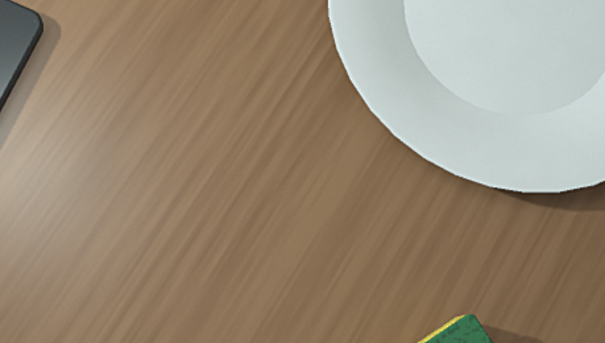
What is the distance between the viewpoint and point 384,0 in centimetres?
55.3

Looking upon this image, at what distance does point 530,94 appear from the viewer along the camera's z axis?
1.829 feet

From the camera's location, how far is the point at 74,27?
0.53 meters

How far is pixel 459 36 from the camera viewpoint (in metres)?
0.56

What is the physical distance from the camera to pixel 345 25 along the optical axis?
0.54m

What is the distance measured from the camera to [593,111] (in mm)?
556
